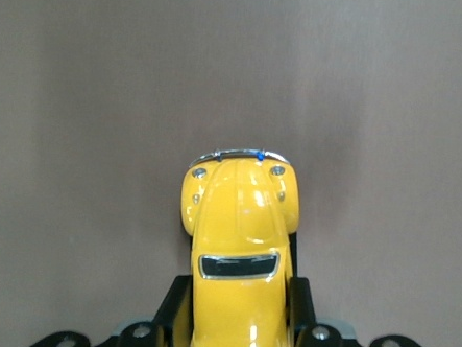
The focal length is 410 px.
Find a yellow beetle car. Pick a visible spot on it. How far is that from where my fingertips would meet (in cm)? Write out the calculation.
Where the fingertips would meet: at (244, 300), depth ≈ 16.4 cm
Yellow beetle car: at (241, 287), depth ≈ 14.3 cm
Forward = object depth - fingertip depth = 14.3 - 16.4 = -2.1 cm
Right of the fingertips ≈ 0.0 cm
Down from the fingertips ≈ -1.2 cm
Total distance = √(forward² + right² + down²) = √((-2.1)² + 0.0² + (-1.2)²) = 2.4 cm
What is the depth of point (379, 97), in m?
0.172
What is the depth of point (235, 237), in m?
0.147
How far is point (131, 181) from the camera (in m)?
0.173
